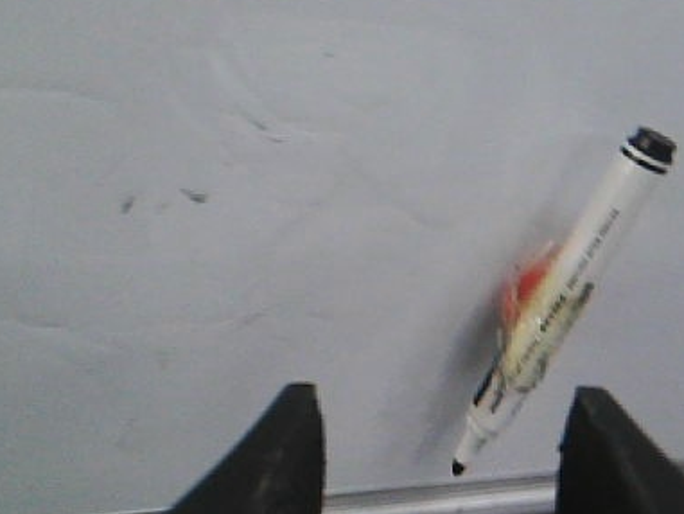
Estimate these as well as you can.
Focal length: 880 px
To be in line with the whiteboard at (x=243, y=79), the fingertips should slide 52 millimetres to the left.
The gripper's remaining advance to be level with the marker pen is 148 millimetres.
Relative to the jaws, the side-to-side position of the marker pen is 32 millimetres to the right.
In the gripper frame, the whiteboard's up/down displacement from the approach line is 18 millimetres up.
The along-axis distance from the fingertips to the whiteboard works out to 133 millimetres.
